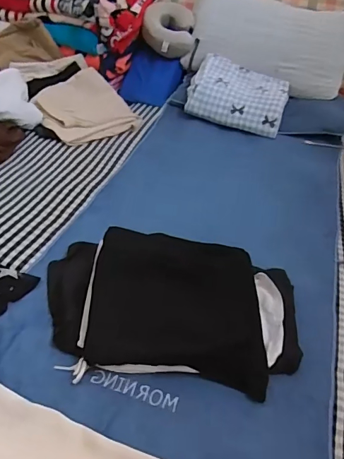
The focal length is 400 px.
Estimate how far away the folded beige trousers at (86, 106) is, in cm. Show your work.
Opposite edges: (45, 127), (116, 91)
Physical size ≈ 28.2 cm
Apparent size = sqrt((116 - 45)^2 + (127 - 91)^2) = 80 px
Depth = focal length * physical size / apparent size = 400 * 28.2 / 80 = 141.0 cm
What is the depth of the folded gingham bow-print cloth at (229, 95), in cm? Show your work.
Opposite edges: (190, 80), (283, 112)
Physical size ≈ 38.4 cm
Apparent size = sqrt((283 - 190)^2 + (112 - 80)^2) = 98 px
Depth = focal length * physical size / apparent size = 400 * 38.4 / 98 = 156.7 cm
